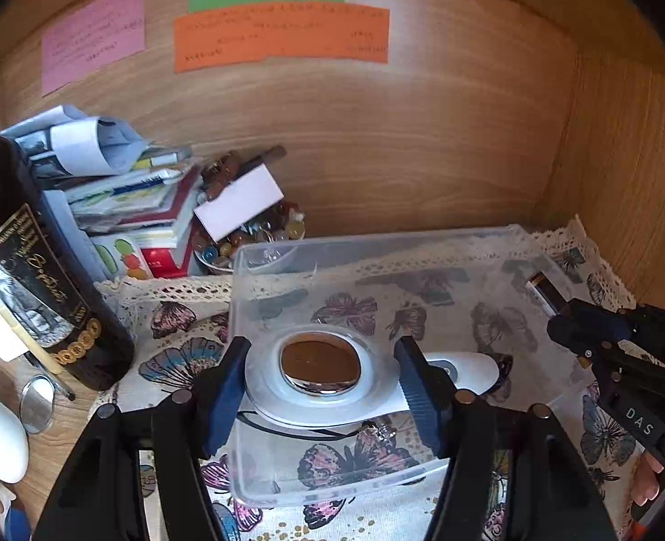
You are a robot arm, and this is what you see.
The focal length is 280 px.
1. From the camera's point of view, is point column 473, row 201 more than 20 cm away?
yes
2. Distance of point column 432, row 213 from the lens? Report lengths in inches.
About 13.9 in.
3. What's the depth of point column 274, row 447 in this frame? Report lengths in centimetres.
Estimated at 14.8 cm.
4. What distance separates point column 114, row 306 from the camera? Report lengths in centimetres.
18.5 cm.
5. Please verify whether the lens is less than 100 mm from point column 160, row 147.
no
